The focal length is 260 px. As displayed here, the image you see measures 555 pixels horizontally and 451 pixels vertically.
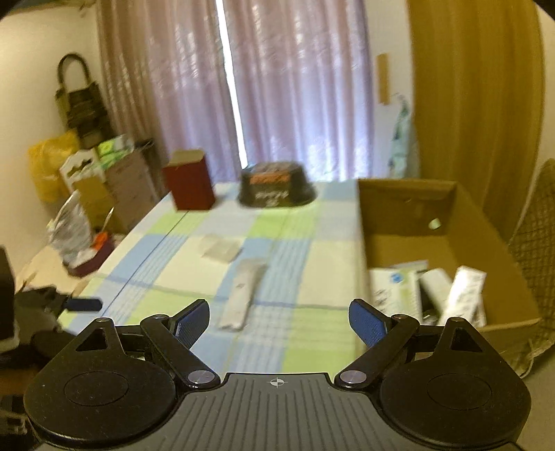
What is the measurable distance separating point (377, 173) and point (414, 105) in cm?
77.8

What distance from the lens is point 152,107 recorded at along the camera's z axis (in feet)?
4.971

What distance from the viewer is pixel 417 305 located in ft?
0.896

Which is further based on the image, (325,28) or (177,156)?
(325,28)

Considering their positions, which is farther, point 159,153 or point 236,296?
point 159,153

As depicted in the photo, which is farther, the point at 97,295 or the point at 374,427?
the point at 97,295

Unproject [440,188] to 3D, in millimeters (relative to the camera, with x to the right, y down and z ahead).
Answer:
(309, -97, 414)

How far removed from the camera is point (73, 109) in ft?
4.117

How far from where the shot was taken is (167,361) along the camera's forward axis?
62 mm

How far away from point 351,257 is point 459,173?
0.502 metres

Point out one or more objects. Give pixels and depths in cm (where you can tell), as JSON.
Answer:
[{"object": "small clear packet", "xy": [219, 248]}, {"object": "long white tube-like pack", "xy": [242, 293], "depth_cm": 41.6}, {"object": "dark red box", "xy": [189, 186], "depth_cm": 64.0}, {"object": "black domed container", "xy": [276, 189], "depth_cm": 63.0}, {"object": "open cardboard box", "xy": [406, 205], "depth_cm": 45.4}]

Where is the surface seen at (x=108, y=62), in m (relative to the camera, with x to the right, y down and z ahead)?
(-1.268, -1.342, 1.298)

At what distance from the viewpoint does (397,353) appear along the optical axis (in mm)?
66

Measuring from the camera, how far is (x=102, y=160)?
1.186 m

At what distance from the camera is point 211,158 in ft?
5.454

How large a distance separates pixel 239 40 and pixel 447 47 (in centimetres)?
119.8

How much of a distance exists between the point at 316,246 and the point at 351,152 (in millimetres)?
1150

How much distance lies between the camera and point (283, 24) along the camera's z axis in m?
1.085
